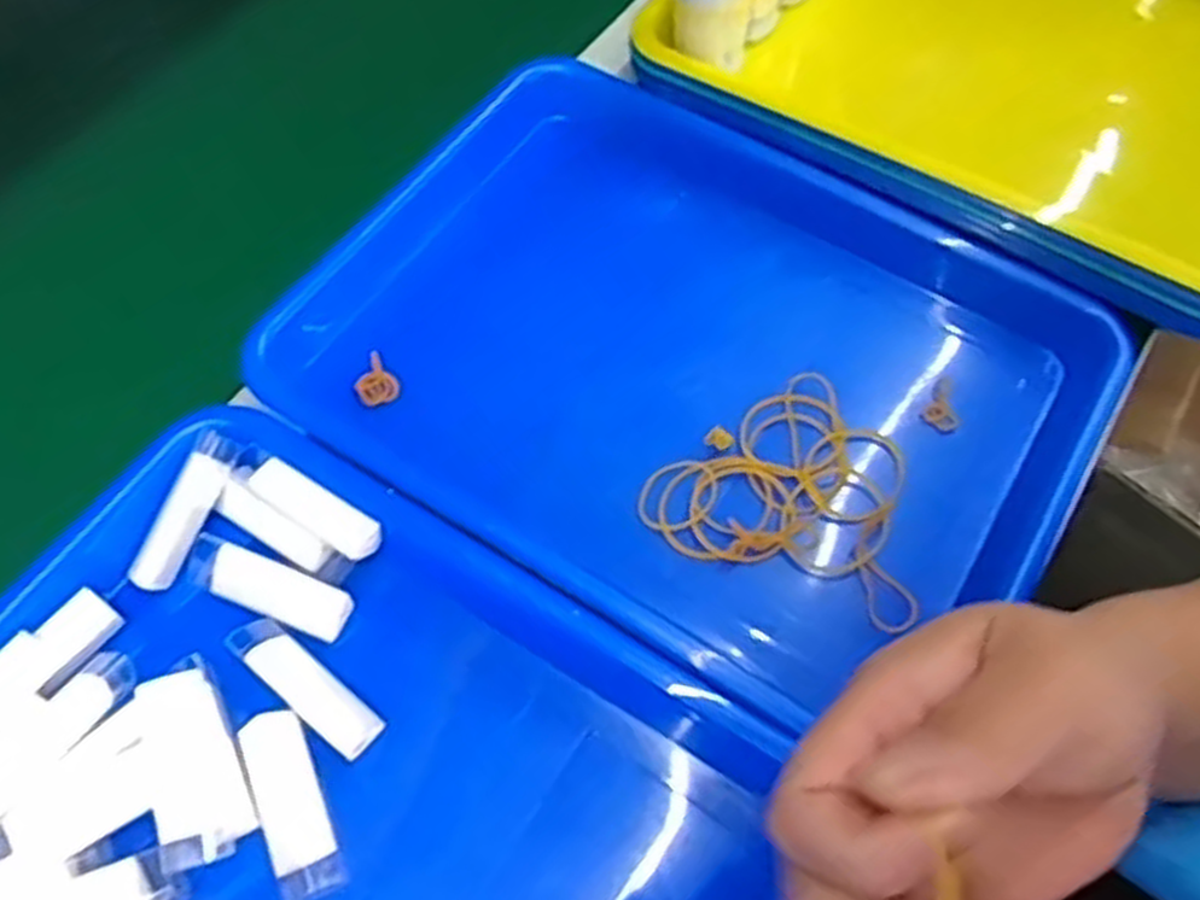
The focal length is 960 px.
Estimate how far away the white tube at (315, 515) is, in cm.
39.4
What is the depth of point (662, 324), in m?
0.42
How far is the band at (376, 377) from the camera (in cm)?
43.5
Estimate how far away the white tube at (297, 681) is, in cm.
36.4
